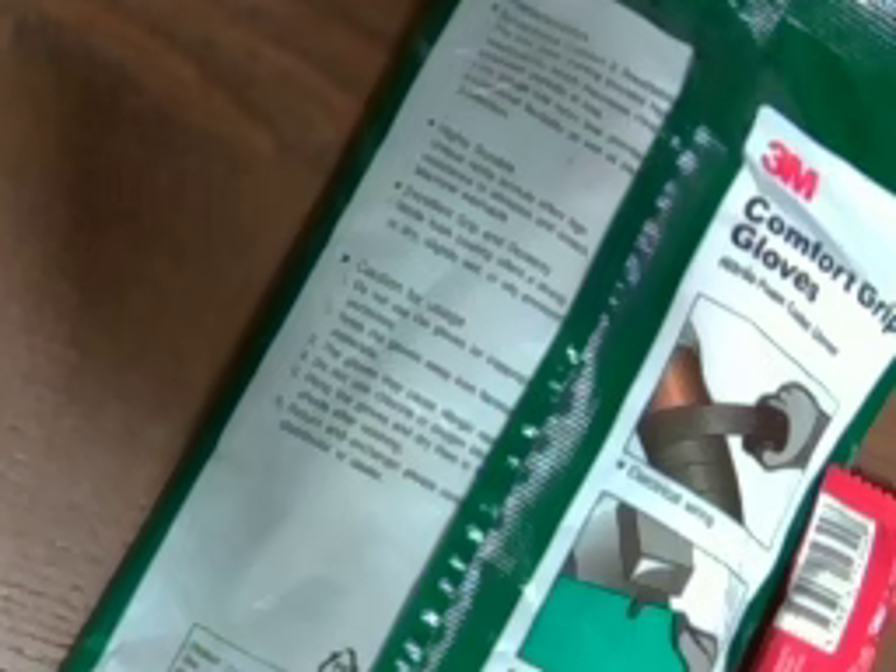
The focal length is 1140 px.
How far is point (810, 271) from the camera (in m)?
0.250
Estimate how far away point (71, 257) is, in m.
0.234
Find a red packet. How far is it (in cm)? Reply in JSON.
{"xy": [862, 533], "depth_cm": 26.0}
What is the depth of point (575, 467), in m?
0.235
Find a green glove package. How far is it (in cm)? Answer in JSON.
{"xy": [708, 131], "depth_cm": 24.5}
